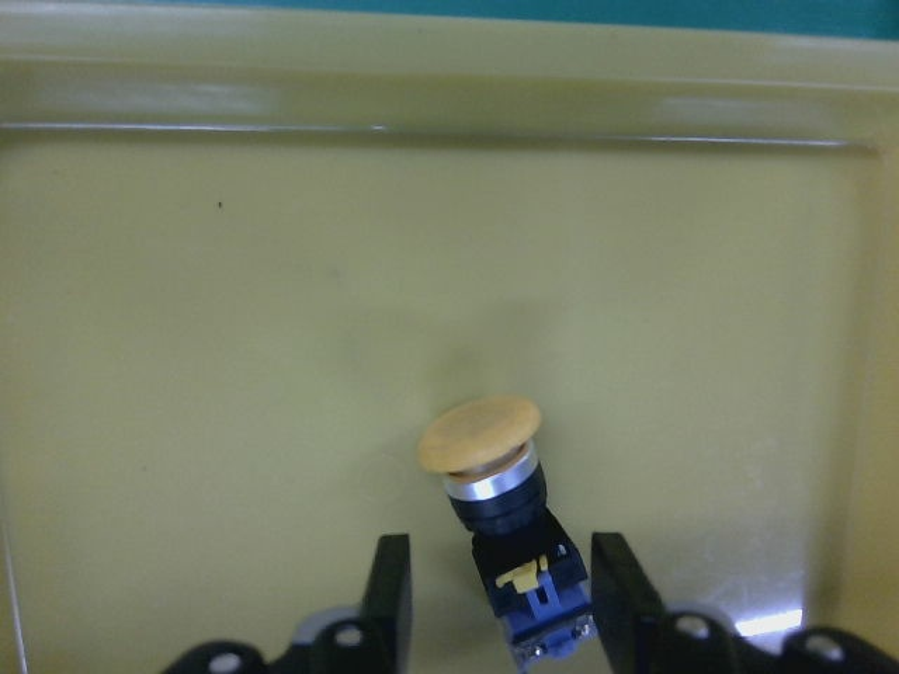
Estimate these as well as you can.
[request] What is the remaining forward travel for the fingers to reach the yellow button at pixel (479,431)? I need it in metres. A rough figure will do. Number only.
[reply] 0.03
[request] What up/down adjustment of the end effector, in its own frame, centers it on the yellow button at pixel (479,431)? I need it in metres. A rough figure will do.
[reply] up 0.03
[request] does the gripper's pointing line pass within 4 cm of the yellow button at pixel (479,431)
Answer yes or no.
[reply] Yes.
